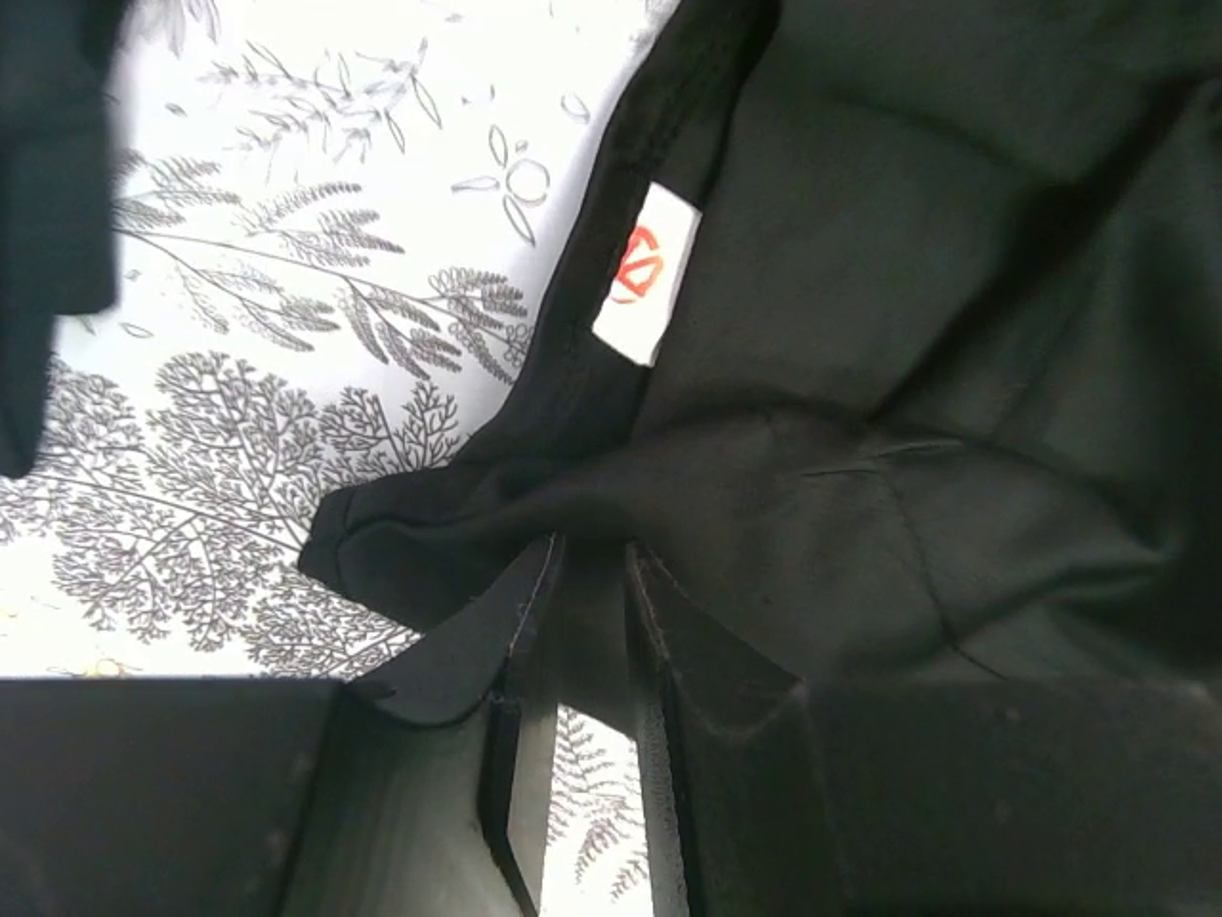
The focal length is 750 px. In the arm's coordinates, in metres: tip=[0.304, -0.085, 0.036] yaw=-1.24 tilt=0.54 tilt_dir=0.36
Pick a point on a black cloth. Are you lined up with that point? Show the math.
Black cloth: at (913, 447)
Going straight down, the gripper lands at: (590, 539)
Error right in the image ≈ 0.063 m
Error up in the image ≈ 0.022 m
Image right, in the arm's axes = (cos(yaw), sin(yaw)) = (cos(-1.24), sin(-1.24)) = (0.325, -0.946)
Image up, in the arm's axes = (-sin(yaw), cos(yaw)) = (0.946, 0.325)
Move = error right × image right + error up × image up = 0.063 × (0.325, -0.946) + 0.022 × (0.946, 0.325) = (0.041, -0.052) m
Target = tip + move = (0.304, -0.085) + (0.041, -0.052) = (0.345, -0.137) m
Distance to move = √(0.041² + (-0.052)²) = 0.066 m
Lined up (within 0.02 m)? 0.066 ≥ 0.02, so no
